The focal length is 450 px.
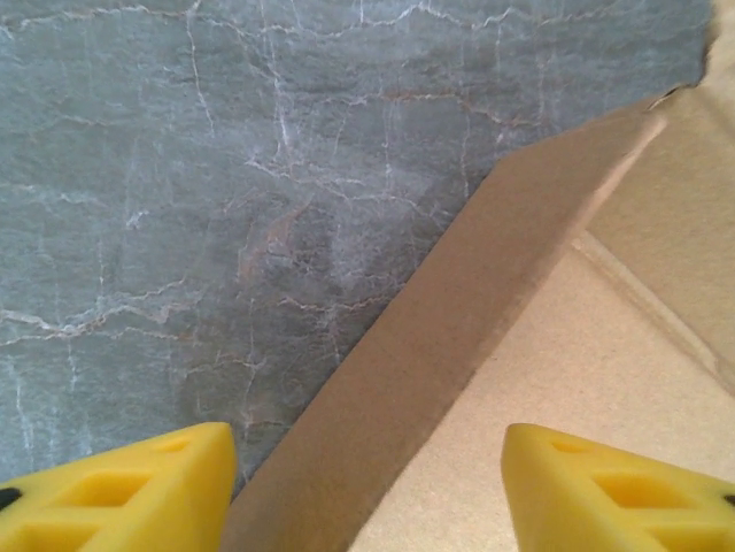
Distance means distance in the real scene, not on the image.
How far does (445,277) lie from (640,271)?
0.224ft

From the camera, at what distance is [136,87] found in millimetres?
109

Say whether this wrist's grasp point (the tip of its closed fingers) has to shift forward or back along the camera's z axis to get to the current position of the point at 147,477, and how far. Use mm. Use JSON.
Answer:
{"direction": "back", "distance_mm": 25}

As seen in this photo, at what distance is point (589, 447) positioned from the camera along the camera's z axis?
3.03 inches

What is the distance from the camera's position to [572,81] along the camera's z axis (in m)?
0.131

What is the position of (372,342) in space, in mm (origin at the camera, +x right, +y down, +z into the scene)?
(3, 17, 115)

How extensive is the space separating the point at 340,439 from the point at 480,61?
0.346ft

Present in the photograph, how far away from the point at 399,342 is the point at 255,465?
0.056 metres

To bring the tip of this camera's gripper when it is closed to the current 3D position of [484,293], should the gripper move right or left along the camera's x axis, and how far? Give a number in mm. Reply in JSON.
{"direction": "right", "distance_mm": 21}

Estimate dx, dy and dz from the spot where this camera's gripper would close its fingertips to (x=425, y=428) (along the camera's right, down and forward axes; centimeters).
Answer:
(0.9, -1.1, -2.3)

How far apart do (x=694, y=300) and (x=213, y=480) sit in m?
0.135

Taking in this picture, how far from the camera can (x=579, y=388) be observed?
0.455ft

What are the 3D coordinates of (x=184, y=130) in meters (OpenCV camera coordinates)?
(-0.044, -0.036, 0.112)

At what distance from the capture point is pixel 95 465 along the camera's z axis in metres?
0.072

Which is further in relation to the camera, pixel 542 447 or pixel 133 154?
pixel 133 154

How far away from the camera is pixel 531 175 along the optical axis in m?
0.099

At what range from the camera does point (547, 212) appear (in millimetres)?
82

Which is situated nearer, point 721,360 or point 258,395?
point 258,395

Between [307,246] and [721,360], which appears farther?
[721,360]

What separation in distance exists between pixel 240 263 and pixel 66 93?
0.057 meters

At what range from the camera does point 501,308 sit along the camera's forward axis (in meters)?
0.074

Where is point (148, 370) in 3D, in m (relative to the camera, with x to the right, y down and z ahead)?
(-0.054, 0.024, 0.115)

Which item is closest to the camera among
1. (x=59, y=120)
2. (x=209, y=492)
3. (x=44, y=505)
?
(x=44, y=505)

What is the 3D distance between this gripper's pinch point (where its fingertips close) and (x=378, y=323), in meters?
0.035

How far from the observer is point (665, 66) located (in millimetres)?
136

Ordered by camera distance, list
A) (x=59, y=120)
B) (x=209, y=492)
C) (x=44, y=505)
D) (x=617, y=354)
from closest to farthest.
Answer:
(x=44, y=505) → (x=209, y=492) → (x=59, y=120) → (x=617, y=354)

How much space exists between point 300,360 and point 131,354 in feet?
0.140
